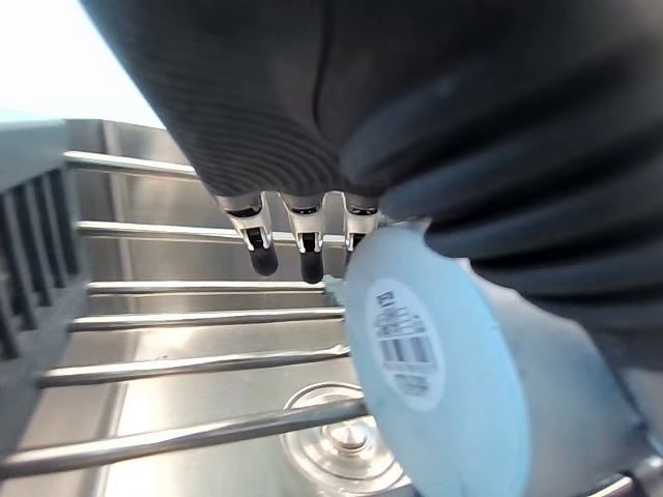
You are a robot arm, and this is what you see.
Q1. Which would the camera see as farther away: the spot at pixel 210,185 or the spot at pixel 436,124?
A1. The spot at pixel 210,185.

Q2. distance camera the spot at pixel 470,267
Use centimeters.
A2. Approximately 6.5 centimeters.

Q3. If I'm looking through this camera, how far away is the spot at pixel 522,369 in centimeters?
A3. Approximately 6.4 centimeters.

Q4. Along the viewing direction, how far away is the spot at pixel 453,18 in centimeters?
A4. Approximately 4.7 centimeters.

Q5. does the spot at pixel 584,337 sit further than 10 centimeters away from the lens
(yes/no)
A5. No.

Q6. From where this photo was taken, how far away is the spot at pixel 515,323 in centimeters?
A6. Approximately 6.5 centimeters.

